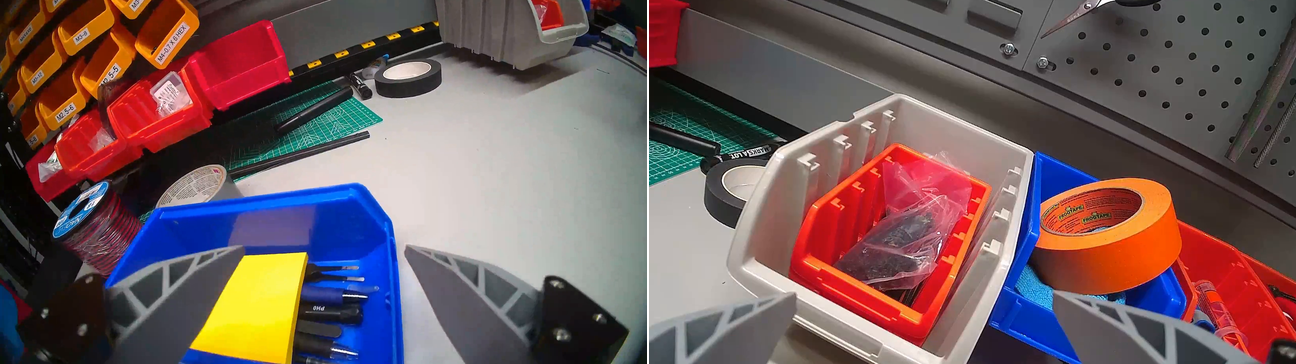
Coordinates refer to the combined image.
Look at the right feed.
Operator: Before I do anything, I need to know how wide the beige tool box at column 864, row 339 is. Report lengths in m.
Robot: 0.15 m
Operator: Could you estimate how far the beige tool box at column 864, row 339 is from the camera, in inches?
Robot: 8 in
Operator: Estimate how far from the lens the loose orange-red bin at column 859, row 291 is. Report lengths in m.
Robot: 0.24 m
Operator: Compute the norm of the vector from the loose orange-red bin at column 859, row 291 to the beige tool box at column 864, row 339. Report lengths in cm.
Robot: 4 cm
